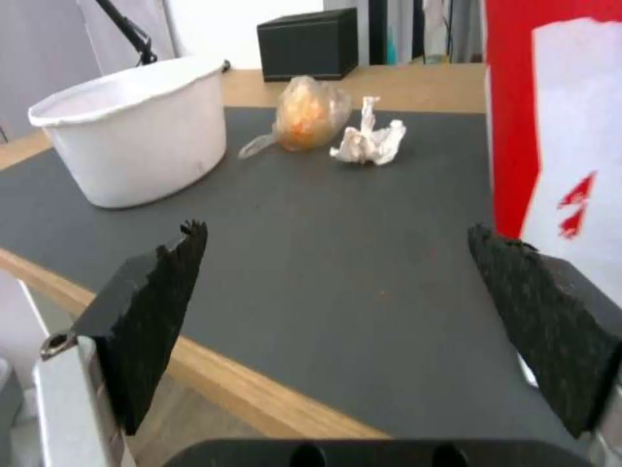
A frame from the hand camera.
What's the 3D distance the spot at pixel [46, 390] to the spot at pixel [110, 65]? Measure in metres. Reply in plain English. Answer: Going straight from the spot at pixel [46, 390] to the spot at pixel [110, 65] covers 1.350 metres.
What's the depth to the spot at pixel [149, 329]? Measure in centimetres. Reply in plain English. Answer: From the lens, the spot at pixel [149, 329] is about 8.5 centimetres away.
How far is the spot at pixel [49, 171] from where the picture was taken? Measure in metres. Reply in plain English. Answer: The camera is separated from the spot at pixel [49, 171] by 0.480 metres.
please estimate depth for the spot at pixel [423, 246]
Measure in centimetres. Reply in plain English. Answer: In this image, the depth of the spot at pixel [423, 246] is roughly 26.0 centimetres.
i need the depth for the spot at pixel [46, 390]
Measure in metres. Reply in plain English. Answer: The camera sees the spot at pixel [46, 390] at a depth of 0.062 metres.
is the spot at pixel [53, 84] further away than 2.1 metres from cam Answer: No.
